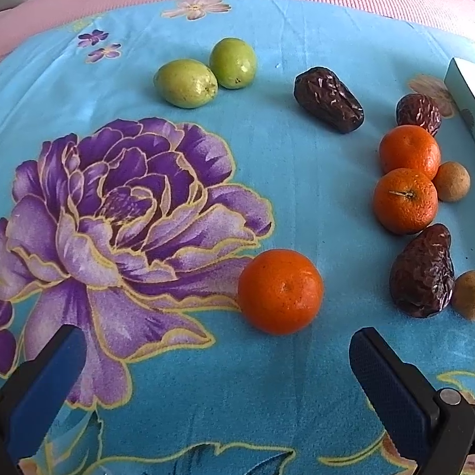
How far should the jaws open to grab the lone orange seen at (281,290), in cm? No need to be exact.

4

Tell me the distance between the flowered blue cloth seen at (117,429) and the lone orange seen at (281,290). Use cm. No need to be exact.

9

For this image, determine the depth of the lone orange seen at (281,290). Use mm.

119

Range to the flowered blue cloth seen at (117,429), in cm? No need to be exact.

11

